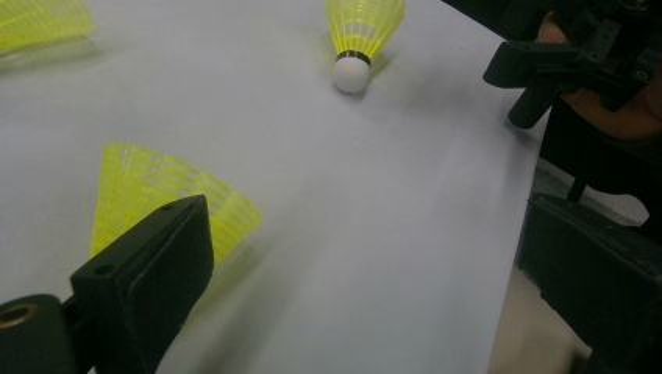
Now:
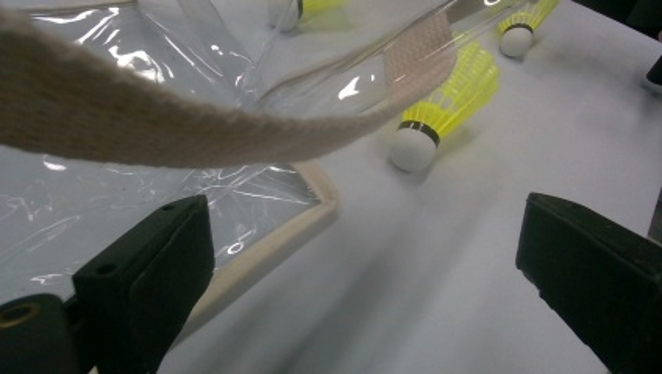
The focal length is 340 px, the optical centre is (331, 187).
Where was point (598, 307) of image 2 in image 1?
on the gripper
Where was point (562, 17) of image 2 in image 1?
[431, 32]
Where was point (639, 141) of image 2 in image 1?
[501, 218]
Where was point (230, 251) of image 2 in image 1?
out of view
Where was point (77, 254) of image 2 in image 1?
out of view
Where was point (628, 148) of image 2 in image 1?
[488, 236]
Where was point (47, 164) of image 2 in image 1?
out of view
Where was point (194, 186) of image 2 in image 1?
out of view
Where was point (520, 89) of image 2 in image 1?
[360, 160]
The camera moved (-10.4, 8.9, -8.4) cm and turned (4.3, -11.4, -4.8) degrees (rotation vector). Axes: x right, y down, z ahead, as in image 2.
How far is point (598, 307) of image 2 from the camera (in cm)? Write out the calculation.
Match in image 1: it moves with the camera, so can't triangulate
Depth by eye ≈ 6.7 cm
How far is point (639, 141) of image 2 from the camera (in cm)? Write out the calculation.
Match in image 1: (501, 218)
Lens distortion: small
Corrected for the turn = (501, 218) rotated by (-4.3, 11.4, 4.8) degrees = (594, 269)
Shift in y = 269 - 141 = 128 px
Pixels from centre = 269 - 187 = 82 px
Depth = (focal length × move down - pixels from centre × move ahead) / shift = (340 × 8.9 - 82 × (-8.4)) / 128 = (3026 - (-688.8)) / 128 = 3714.8 / 128 = 29.0 cm
